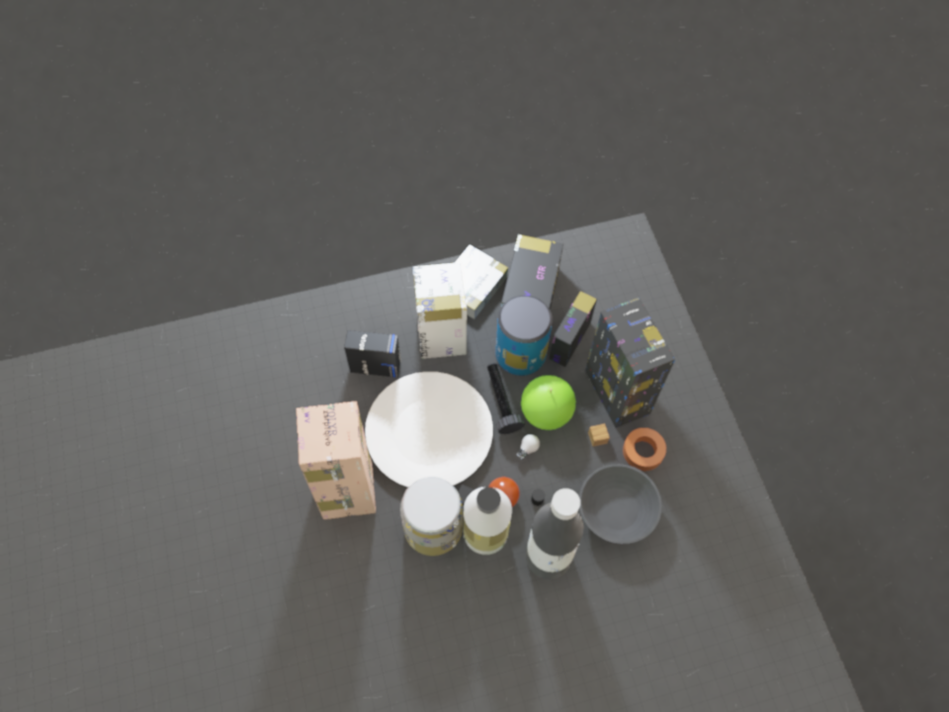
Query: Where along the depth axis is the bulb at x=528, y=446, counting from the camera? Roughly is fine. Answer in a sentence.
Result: Its depth is about 1.3 meters.
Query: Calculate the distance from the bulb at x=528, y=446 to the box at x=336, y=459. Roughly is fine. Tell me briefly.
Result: 0.3 meters or so.
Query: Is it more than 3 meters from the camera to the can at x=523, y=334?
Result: No.
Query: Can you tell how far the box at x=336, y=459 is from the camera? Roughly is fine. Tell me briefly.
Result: Roughly 1.1 meters.
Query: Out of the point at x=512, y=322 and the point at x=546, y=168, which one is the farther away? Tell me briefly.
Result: the point at x=546, y=168
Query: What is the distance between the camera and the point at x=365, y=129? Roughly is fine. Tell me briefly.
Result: Roughly 2.6 meters from the viewpoint.
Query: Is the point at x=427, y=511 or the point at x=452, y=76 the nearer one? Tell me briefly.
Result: The point at x=427, y=511, it seems.
